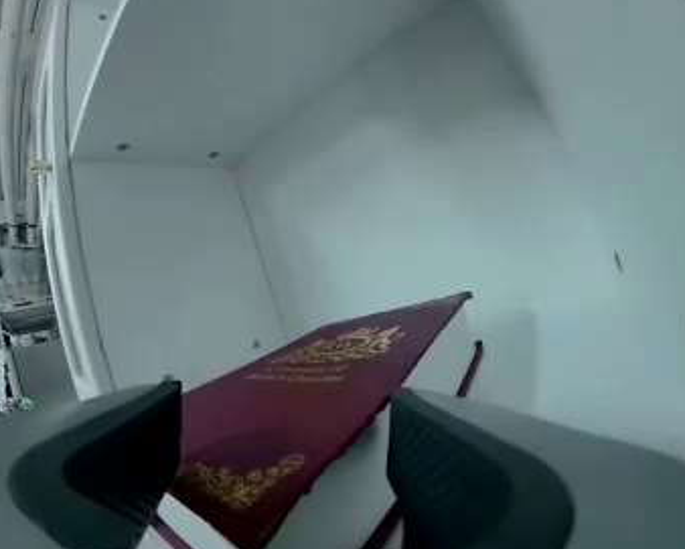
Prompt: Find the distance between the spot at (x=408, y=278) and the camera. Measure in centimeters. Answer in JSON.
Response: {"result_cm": 32.3}

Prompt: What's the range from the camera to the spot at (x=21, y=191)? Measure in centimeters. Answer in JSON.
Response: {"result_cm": 135.5}

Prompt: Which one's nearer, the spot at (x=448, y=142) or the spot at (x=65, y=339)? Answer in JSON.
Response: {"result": "spot at (x=448, y=142)"}

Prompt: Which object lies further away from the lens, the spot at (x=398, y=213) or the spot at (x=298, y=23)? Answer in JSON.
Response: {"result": "spot at (x=398, y=213)"}

